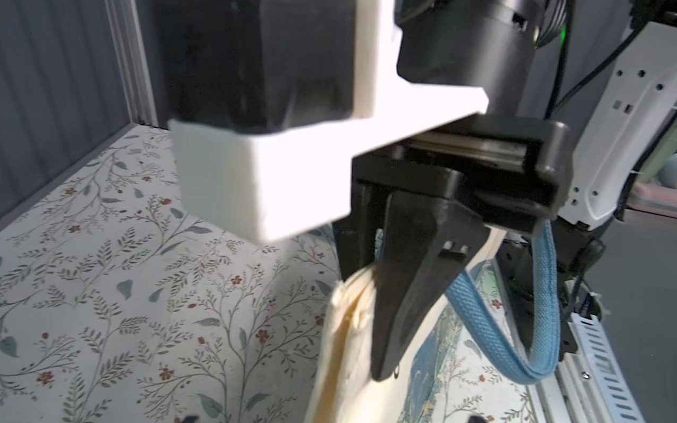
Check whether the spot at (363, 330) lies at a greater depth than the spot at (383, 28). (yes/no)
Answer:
Yes
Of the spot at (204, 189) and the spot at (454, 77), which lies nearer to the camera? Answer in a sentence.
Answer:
Between the spot at (204, 189) and the spot at (454, 77), the lens is nearest to the spot at (204, 189).
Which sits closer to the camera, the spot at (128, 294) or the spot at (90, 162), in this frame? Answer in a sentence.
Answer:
In the comparison between the spot at (128, 294) and the spot at (90, 162), the closer to the camera is the spot at (128, 294).
